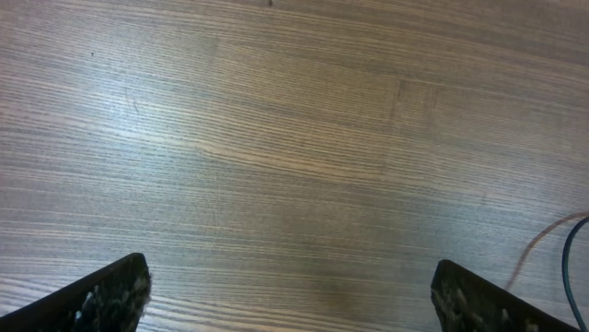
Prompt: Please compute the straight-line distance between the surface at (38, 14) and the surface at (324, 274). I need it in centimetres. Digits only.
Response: 32

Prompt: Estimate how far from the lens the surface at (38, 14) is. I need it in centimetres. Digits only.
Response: 24

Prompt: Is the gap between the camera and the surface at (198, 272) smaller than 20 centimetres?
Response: no

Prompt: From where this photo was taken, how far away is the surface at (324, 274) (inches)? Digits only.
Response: 10

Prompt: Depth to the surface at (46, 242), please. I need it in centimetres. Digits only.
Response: 24

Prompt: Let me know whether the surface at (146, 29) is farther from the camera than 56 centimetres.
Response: no

